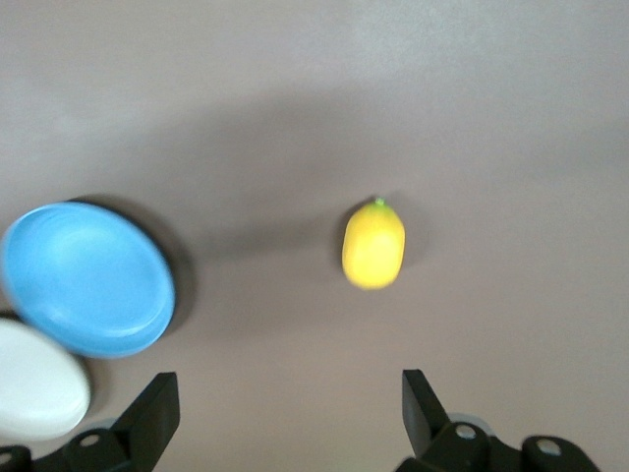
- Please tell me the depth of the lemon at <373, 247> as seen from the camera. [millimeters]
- Approx. 345 mm
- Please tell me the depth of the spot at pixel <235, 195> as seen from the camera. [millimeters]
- Approx. 404 mm
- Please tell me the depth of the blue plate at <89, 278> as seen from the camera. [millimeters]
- Approx. 449 mm
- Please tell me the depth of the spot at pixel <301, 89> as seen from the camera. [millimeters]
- Approx. 359 mm
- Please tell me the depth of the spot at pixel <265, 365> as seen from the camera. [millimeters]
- Approx. 490 mm
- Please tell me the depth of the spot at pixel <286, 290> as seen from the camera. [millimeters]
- Approx. 444 mm
